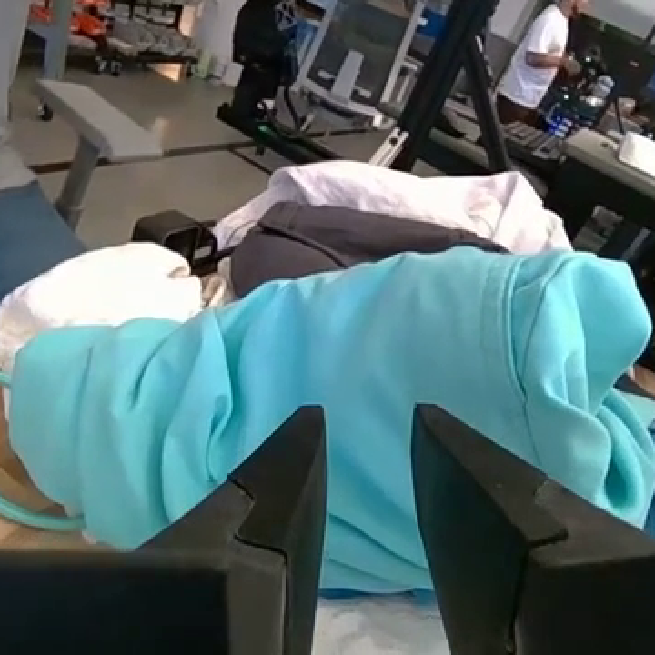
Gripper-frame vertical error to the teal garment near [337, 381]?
3.3 cm down.
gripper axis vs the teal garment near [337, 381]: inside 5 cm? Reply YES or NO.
YES.
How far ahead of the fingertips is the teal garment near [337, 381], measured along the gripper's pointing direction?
About 9.1 cm.
